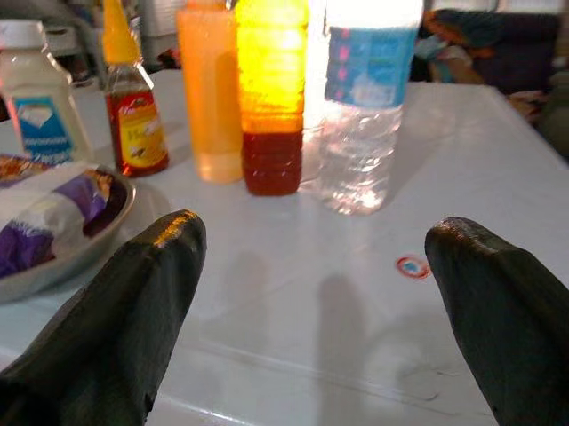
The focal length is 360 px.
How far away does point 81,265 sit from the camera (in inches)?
9.37

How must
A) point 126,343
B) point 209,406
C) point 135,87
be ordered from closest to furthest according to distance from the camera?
point 126,343 → point 209,406 → point 135,87

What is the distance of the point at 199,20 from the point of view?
312mm

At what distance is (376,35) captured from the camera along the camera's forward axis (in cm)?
25.1

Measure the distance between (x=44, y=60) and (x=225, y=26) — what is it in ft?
0.528

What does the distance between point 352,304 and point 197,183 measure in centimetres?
23.3

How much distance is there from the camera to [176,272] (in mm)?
80

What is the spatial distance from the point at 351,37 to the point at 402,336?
0.676ft

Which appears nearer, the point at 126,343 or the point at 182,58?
the point at 126,343

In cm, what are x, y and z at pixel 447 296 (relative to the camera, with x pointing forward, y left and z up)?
(9.1, -4.2, -2.2)

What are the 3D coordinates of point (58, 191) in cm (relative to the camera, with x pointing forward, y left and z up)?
(25.1, 15.8, 1.3)

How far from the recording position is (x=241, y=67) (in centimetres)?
31.2

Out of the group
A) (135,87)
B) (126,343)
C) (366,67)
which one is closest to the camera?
(126,343)

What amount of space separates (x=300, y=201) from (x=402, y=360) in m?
0.187

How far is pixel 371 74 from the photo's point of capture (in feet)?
0.866

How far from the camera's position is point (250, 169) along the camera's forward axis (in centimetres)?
35.0

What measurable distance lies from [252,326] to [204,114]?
21.9 centimetres

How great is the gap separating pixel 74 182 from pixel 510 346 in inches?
11.13

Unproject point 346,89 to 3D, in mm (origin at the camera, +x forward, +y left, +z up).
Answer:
(279, -49, 94)

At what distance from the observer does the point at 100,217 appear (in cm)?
26.2

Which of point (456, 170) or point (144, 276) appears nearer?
point (144, 276)

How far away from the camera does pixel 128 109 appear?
35.8 cm
